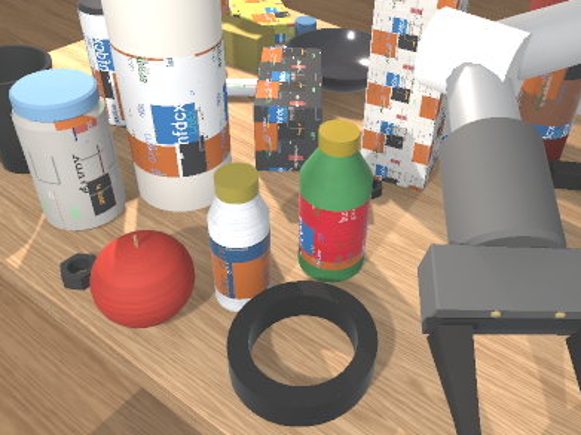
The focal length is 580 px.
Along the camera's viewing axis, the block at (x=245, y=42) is 73.1 centimetres out.
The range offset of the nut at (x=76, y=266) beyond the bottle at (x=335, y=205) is 6.7 centimetres.
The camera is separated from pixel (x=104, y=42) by 58.3 centimetres.
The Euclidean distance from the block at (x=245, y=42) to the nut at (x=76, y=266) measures 36.7 centimetres.
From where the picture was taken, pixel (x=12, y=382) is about 130.0 centimetres away.
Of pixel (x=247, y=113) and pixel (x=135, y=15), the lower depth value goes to pixel (x=135, y=15).
